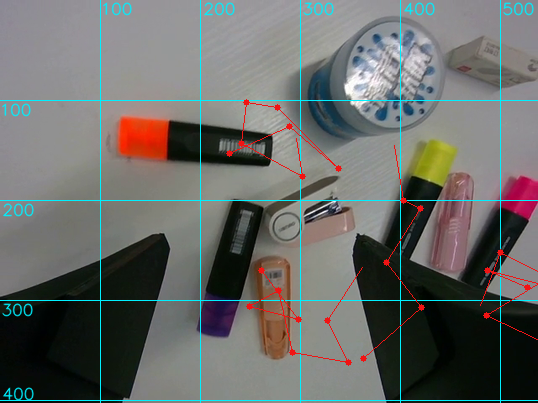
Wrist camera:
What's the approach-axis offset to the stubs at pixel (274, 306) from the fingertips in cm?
2.0 cm
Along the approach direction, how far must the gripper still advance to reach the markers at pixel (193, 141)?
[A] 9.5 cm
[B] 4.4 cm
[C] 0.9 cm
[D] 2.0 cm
[A]
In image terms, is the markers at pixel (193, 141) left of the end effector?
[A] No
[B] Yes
[B]
